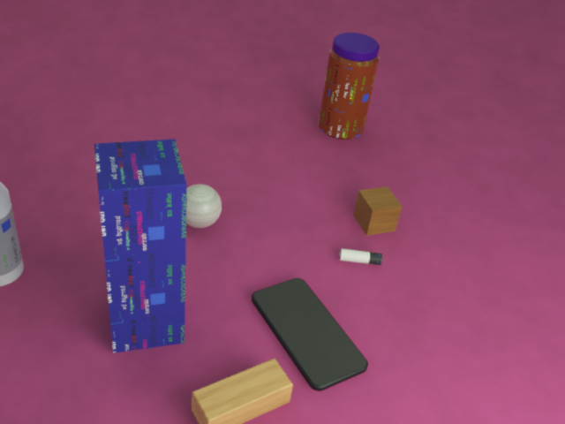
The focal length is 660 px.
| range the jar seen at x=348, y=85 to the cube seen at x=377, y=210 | 223 mm. |
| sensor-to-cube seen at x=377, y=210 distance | 815 mm. |
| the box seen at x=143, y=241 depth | 574 mm. |
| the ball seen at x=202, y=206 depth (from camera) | 781 mm. |
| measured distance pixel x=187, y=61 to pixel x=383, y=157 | 404 mm. |
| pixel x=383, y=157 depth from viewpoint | 982 mm. |
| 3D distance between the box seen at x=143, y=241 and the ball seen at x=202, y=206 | 211 mm. |
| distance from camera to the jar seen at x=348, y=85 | 944 mm. |
